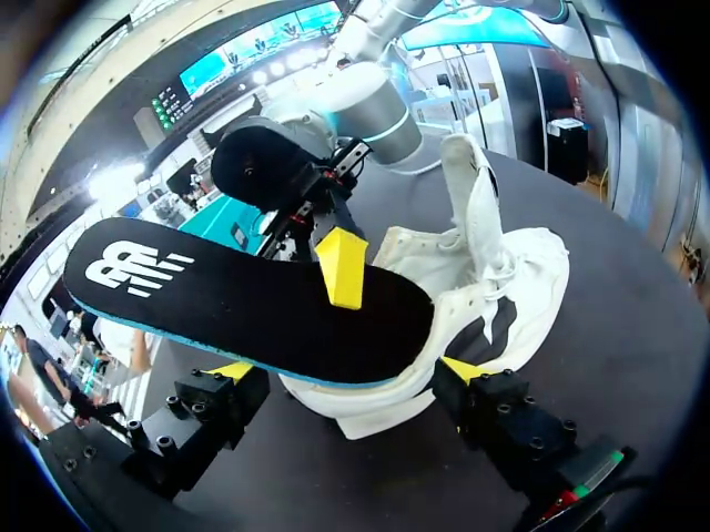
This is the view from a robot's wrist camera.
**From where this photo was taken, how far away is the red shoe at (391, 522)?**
I can't spot any red shoe.

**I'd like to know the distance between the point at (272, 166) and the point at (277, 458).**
approx. 267 millimeters

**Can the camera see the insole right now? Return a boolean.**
true

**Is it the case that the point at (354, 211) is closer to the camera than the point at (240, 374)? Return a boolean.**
false

